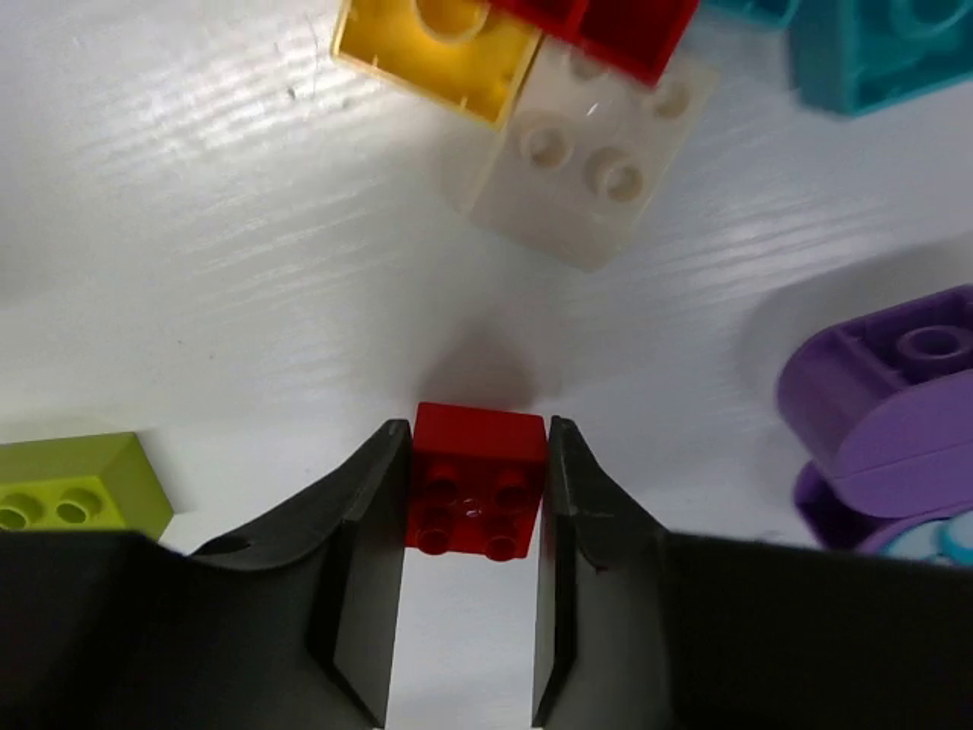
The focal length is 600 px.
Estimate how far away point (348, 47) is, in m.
0.100
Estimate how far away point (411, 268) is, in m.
0.142
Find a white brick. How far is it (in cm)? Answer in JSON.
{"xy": [584, 154], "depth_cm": 11.1}
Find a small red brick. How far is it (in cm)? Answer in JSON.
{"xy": [475, 482], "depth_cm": 13.3}
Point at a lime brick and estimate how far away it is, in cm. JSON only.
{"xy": [69, 482], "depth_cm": 15.1}
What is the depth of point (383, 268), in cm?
14.2
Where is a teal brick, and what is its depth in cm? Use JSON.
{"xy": [881, 55], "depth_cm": 10.2}
